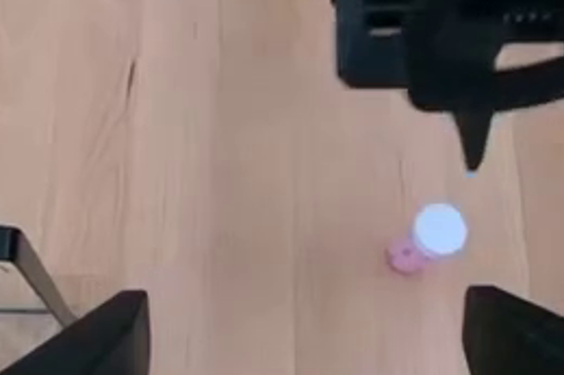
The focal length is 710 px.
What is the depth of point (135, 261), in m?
0.396
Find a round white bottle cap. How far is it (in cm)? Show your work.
Location: (441, 228)
Endpoints: (413, 230), (467, 230)
Size in pixels = 467 − 413 = 54 px
True size ≈ 2.8 cm
Distance from the camera = focal length × true size ÷ size in pixels = 710 × 2.8 ÷ 54 = 36.8 cm
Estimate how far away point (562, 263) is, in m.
0.418
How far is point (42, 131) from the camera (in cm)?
41.3
